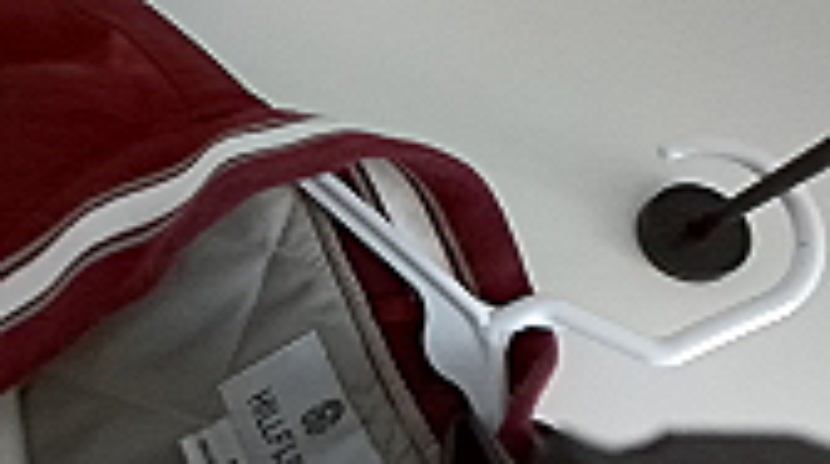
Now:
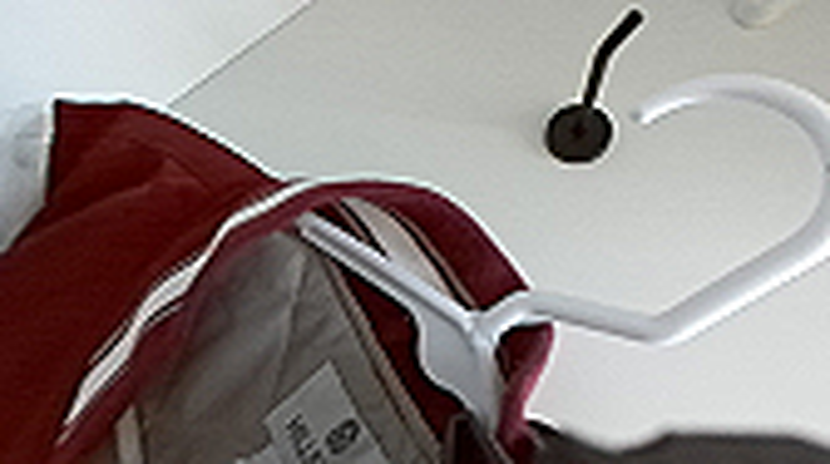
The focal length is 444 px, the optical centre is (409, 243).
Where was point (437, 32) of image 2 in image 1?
out of view
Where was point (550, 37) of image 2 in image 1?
out of view
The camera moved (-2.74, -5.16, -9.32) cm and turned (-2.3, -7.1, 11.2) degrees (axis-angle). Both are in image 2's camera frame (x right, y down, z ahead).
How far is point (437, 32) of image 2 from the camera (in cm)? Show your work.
In image 1: out of view, so can't triangulate
Depth by eye ≈ 34.4 cm
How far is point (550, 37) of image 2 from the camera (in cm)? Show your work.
In image 1: out of view, so can't triangulate
Depth by eye ≈ 32.5 cm
